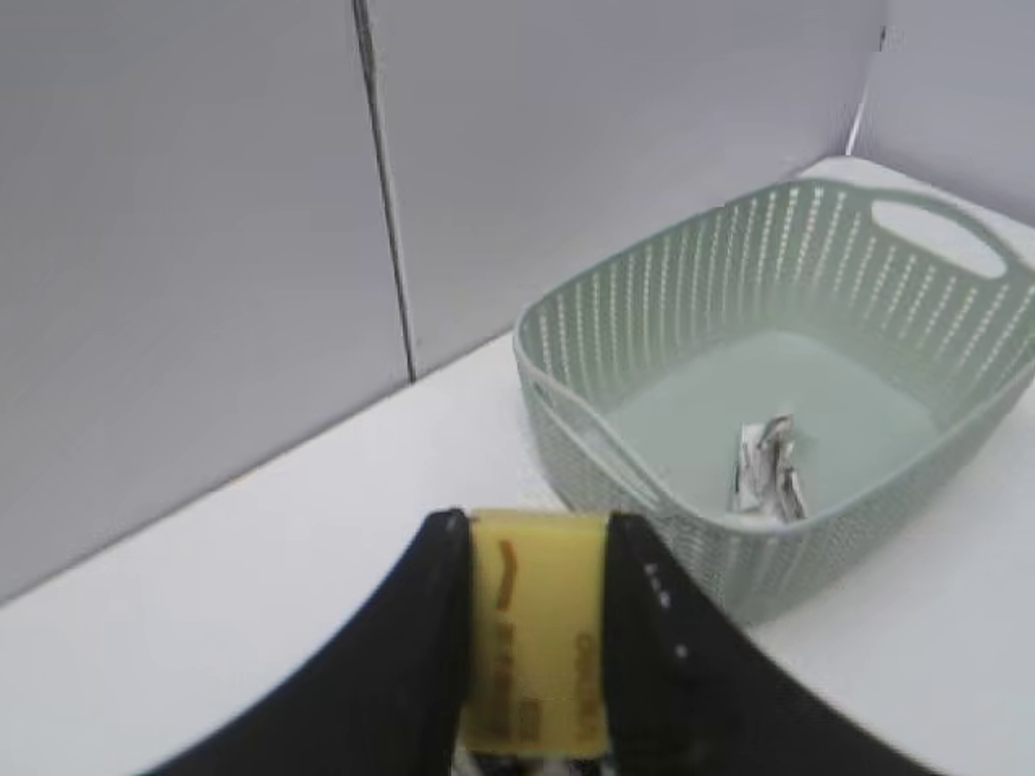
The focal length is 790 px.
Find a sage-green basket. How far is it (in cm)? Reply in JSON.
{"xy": [649, 348], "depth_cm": 39.4}
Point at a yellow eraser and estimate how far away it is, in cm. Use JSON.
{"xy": [534, 645], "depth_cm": 10.8}
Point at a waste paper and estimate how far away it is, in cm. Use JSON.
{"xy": [767, 469], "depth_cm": 35.1}
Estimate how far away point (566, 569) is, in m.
0.108
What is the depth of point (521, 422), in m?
0.392
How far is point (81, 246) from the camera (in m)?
0.272
